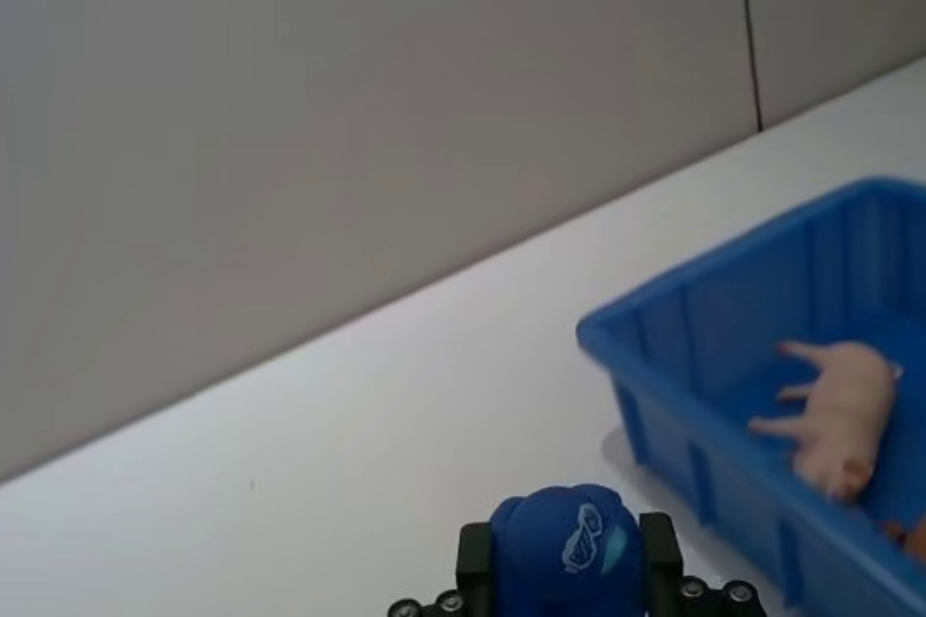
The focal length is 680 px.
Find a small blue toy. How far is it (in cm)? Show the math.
Location: (567, 576)
Edge pixels: (494, 582), (644, 574)
Size in the image = √((644 − 494)² + (582 − 574)²) = 150 px
Physical size ≈ 3.5 cm
Depth = focal length × physical size ÷ size in the image = 680 × 3.5 ÷ 150 = 15.9 cm
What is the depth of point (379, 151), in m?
0.461
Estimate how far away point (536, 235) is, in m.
0.530
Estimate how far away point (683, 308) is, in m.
0.291
